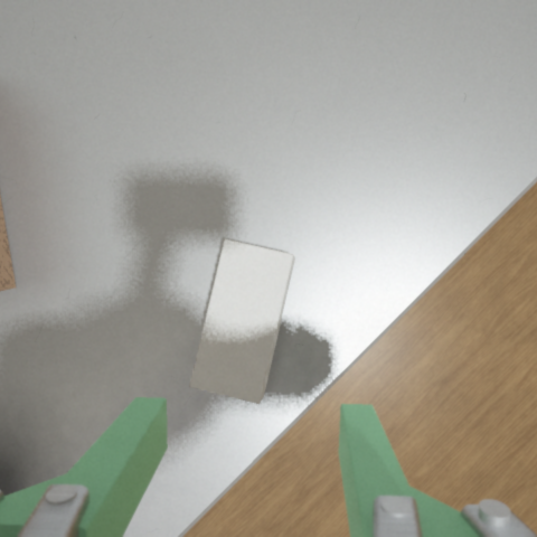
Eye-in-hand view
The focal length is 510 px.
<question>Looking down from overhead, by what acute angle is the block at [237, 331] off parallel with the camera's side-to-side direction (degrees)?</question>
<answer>approximately 77 deg</answer>
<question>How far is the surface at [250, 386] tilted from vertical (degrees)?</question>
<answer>approximately 90 deg</answer>
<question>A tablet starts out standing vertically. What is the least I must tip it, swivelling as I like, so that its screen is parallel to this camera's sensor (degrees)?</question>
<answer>approximately 83 deg</answer>
